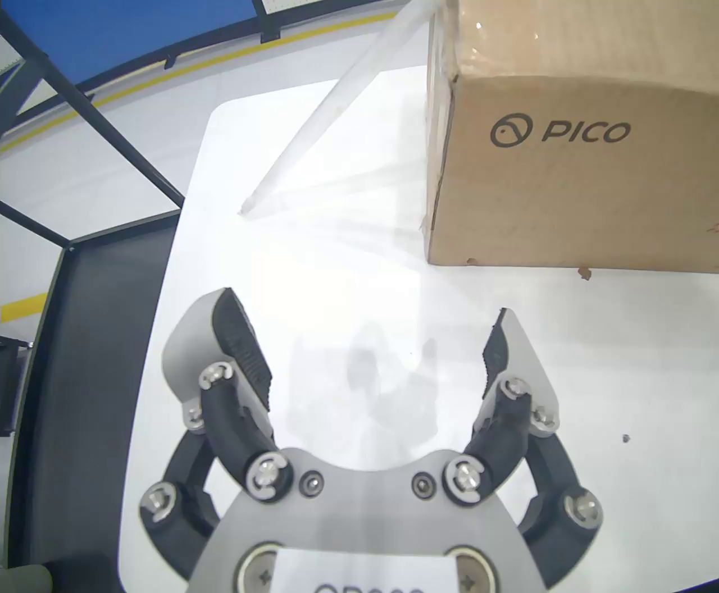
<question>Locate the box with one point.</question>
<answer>[572, 167]</answer>
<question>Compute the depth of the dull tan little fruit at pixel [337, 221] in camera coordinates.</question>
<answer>I can't answer that: there isn't a dull tan little fruit in the photo.</answer>
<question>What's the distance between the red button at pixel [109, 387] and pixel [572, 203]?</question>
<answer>There isn't a red button in this view.</answer>
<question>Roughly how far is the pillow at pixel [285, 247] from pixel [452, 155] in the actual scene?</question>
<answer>This photo doesn't show any pillow.</answer>
